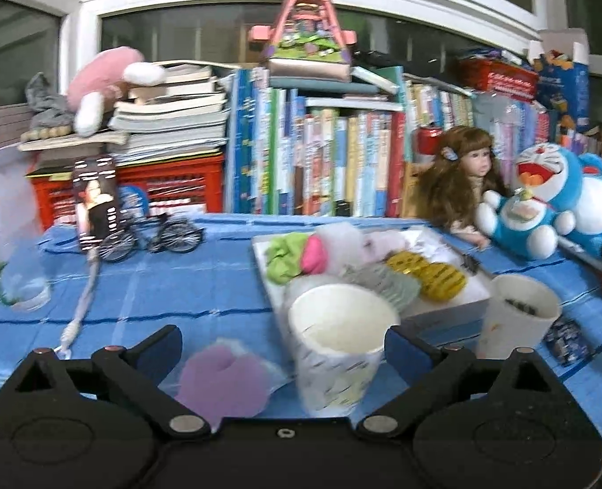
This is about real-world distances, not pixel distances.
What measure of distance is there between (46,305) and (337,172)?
0.578 m

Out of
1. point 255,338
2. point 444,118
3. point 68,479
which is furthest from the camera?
point 444,118

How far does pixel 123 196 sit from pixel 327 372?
49.5 cm

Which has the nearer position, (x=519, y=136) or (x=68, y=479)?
(x=68, y=479)

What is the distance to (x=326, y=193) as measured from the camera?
675 mm

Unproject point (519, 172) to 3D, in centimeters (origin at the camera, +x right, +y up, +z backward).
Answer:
(42.6, 14.0, -52.8)

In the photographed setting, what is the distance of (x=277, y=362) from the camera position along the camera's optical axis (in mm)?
293

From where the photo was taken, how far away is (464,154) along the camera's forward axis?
0.572 m

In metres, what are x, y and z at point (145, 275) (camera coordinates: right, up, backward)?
(-0.212, -0.042, -0.415)

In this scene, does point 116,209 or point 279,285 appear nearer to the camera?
point 279,285

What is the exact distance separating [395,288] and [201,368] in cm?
22.6

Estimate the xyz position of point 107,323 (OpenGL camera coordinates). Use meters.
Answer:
(-0.216, -0.089, -0.316)

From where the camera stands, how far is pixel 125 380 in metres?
0.071

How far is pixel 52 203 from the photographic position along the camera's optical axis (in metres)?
0.492

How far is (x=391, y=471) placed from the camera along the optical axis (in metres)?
0.046

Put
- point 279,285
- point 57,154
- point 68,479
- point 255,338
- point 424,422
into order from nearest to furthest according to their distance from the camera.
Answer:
point 68,479
point 424,422
point 255,338
point 279,285
point 57,154

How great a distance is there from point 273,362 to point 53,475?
0.270 meters

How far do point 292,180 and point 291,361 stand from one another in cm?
41.2

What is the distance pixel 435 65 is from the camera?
833 millimetres

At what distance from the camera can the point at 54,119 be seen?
44.2cm

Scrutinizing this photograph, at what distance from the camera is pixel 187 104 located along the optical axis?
0.485 meters

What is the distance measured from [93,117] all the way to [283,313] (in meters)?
0.425
